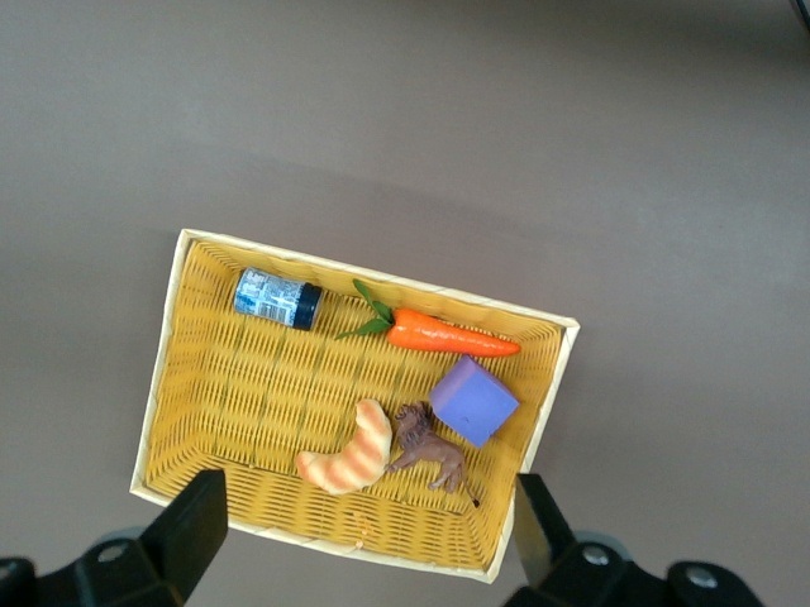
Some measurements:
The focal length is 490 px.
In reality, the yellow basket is 0.381 meters wide.
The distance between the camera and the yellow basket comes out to 0.538 meters.
